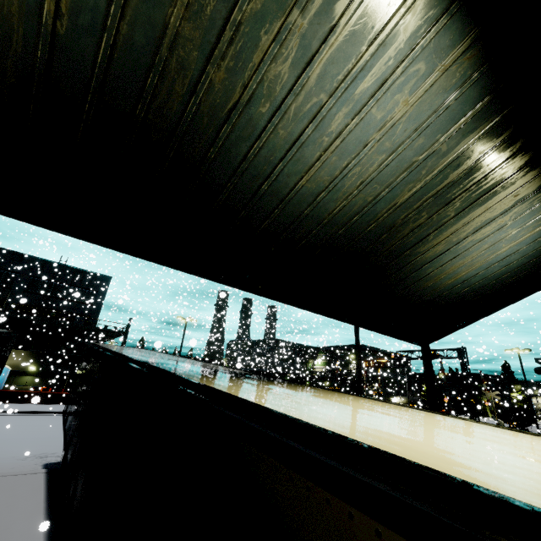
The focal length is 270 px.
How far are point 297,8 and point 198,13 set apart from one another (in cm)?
104

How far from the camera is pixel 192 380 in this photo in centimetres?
257

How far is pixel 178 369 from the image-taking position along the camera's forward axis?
397 cm

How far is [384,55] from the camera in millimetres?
3275

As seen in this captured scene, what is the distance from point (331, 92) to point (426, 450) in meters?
3.85

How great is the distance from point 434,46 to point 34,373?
4109cm

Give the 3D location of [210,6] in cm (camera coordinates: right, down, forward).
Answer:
(-60, -266, 272)

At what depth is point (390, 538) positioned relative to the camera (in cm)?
96

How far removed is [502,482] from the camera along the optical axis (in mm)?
1004

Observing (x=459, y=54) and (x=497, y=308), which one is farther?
(x=497, y=308)

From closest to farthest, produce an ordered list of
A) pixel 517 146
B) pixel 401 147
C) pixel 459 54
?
pixel 459 54 → pixel 401 147 → pixel 517 146

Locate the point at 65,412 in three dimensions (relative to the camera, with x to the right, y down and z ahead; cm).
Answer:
(-780, 539, 1029)

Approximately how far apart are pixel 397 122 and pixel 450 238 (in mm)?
3429

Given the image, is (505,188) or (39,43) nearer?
(39,43)

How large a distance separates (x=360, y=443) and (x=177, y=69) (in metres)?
3.85

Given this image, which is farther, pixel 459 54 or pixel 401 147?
pixel 401 147

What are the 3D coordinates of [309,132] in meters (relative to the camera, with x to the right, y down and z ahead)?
(0.56, -1.95, 3.83)

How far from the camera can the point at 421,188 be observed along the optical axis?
4.89 meters

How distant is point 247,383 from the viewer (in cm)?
346

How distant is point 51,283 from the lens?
108 ft

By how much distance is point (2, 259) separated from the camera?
30.5m

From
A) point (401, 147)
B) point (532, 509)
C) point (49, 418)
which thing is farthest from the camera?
point (49, 418)

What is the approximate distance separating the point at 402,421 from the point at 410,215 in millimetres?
4289
